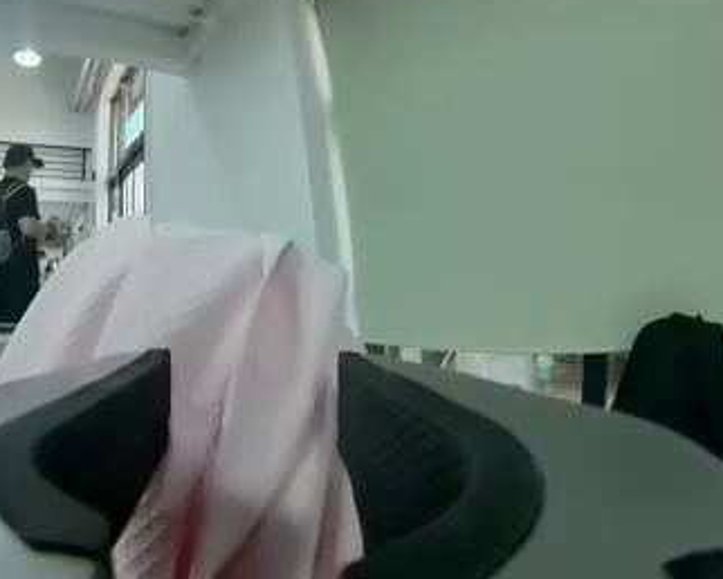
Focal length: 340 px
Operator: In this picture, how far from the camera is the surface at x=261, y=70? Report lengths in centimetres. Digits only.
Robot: 149
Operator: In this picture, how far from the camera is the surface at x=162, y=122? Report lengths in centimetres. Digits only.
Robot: 242
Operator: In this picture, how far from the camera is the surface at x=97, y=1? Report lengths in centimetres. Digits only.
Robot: 118
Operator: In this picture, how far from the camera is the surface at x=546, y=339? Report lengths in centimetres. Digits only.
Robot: 118
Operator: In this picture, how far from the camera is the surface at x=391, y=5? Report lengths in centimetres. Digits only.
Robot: 120
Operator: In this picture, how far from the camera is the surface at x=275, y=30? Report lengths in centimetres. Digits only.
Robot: 138
